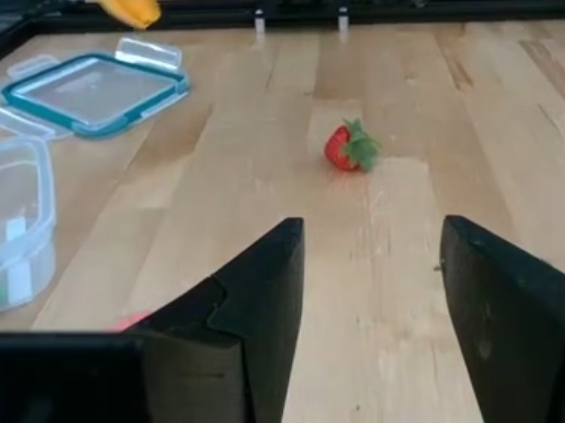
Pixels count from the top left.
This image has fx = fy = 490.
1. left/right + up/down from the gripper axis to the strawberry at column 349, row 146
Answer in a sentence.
Shift 0.004 m to the right and 0.058 m down.
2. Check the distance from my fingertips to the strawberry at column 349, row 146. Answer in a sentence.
It measures 0.249 m.
